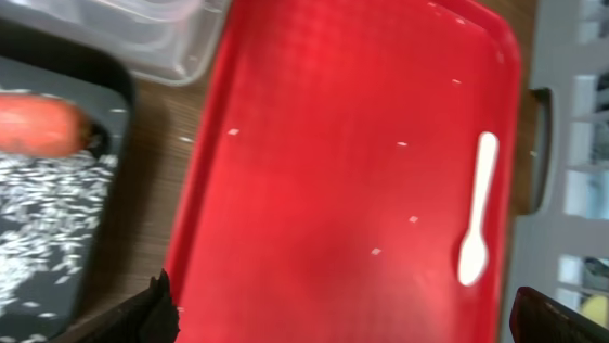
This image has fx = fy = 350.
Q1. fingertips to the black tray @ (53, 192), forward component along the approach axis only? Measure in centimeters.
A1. 12.2

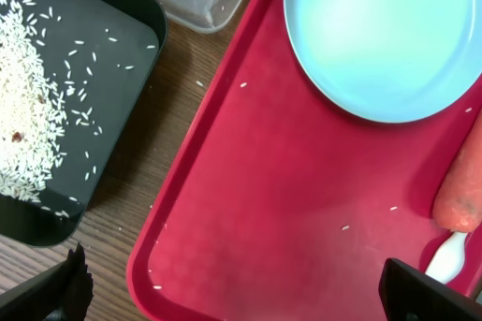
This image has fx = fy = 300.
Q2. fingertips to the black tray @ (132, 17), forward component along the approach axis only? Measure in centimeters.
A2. 18.5

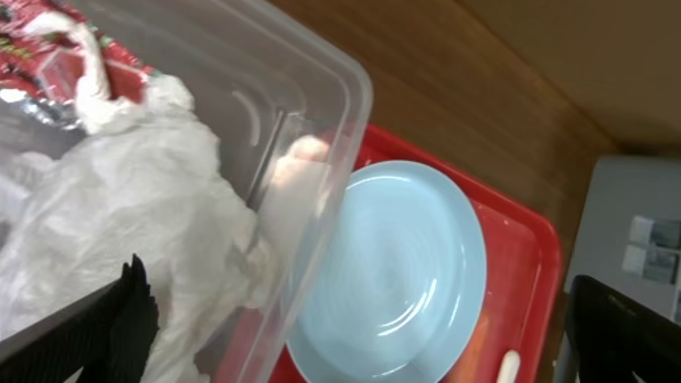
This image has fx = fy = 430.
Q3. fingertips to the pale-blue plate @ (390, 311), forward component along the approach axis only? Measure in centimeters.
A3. 17.8

